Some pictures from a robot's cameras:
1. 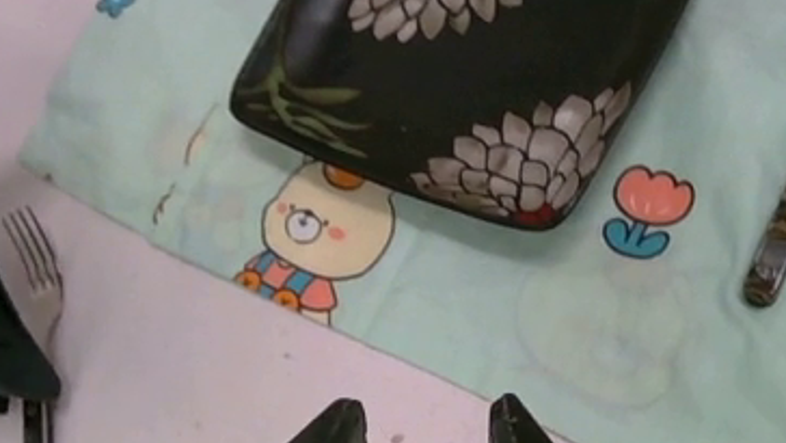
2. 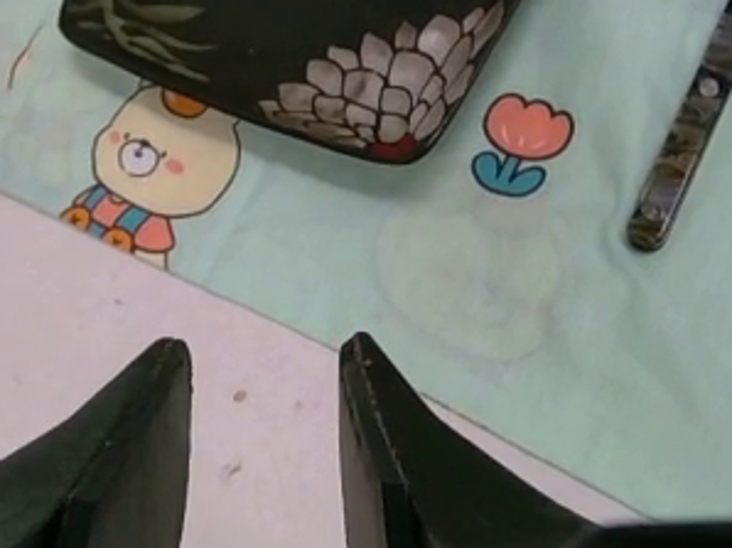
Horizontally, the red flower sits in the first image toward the right.
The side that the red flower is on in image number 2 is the right.
